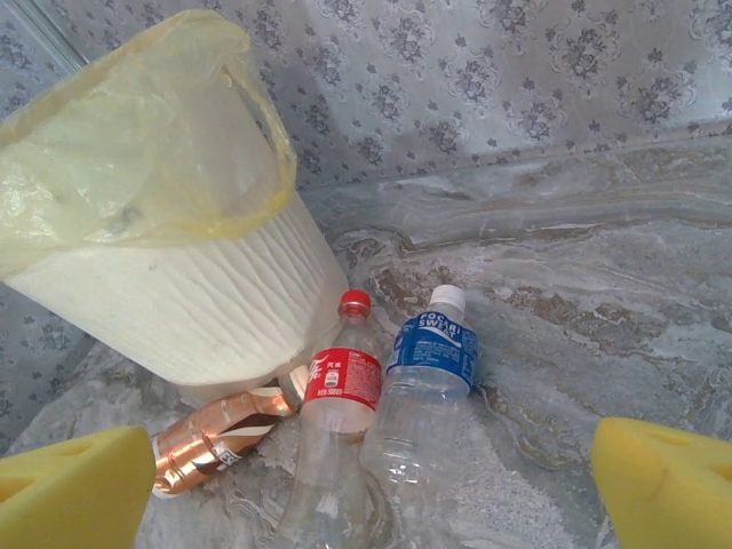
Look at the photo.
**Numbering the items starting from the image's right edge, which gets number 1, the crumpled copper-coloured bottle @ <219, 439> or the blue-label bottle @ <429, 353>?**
the blue-label bottle

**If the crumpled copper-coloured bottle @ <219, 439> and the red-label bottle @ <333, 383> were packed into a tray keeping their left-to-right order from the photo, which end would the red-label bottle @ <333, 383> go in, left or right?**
right

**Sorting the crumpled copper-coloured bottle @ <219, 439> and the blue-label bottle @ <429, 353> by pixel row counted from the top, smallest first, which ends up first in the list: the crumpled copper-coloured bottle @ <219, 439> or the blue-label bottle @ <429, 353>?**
the blue-label bottle

